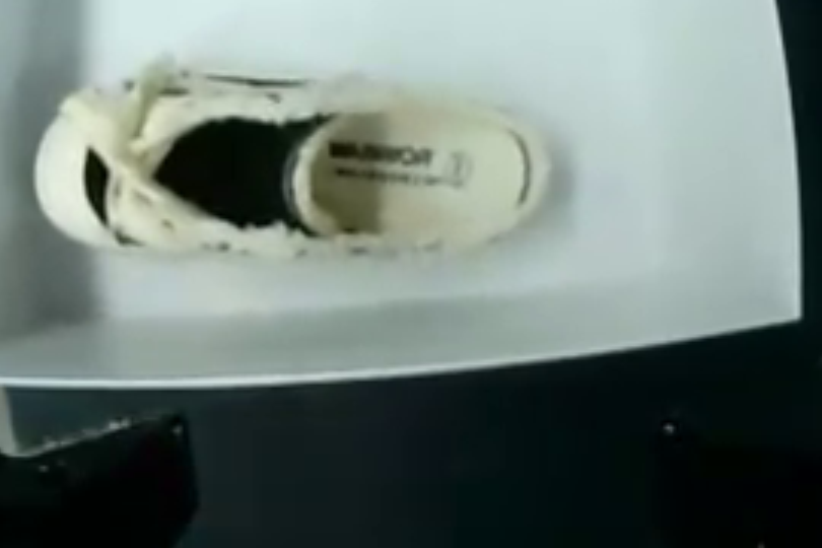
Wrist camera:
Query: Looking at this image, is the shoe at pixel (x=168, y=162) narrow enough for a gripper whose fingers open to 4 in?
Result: yes
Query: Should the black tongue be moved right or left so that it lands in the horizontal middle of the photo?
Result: right
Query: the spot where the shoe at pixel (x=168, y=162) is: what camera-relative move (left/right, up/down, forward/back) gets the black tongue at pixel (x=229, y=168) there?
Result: 1.2 in to the left; 0.1 in up; 0.1 in back
